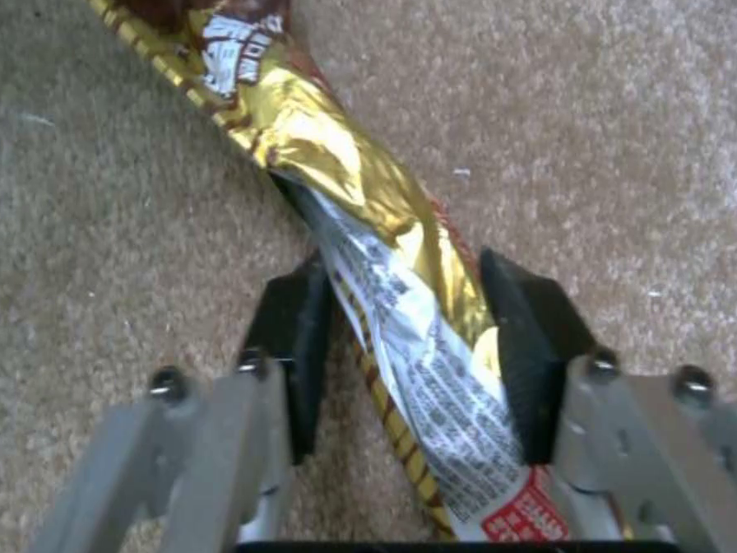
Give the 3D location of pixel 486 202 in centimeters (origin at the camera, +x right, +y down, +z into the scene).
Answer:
(4.2, -2.0, 14.1)

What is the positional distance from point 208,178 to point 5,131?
0.201 ft

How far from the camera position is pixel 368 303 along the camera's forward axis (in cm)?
10.0

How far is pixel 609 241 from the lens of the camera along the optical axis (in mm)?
144

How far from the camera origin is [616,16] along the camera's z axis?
173mm

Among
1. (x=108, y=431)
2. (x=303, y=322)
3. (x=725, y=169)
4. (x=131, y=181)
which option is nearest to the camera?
(x=108, y=431)

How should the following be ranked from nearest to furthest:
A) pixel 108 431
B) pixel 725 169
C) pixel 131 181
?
pixel 108 431, pixel 131 181, pixel 725 169

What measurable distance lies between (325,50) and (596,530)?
0.136m

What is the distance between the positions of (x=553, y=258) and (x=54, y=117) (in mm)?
168

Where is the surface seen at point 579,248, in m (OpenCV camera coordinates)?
(0.075, -0.007, 0.142)

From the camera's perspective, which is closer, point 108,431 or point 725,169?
point 108,431

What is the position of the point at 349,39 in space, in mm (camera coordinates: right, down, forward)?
(-7, -66, 150)

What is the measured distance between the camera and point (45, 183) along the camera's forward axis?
0.397 feet

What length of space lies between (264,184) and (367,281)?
51 millimetres

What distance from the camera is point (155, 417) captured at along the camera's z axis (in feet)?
0.237

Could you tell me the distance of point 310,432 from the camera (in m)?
0.088

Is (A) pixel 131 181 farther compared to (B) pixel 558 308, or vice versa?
(A) pixel 131 181

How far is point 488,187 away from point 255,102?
0.082 meters

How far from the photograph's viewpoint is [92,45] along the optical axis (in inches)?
5.29

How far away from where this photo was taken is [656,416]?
6.5 cm

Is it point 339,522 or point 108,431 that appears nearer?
point 108,431

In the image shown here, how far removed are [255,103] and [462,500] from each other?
91mm

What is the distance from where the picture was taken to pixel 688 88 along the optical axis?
0.168 m
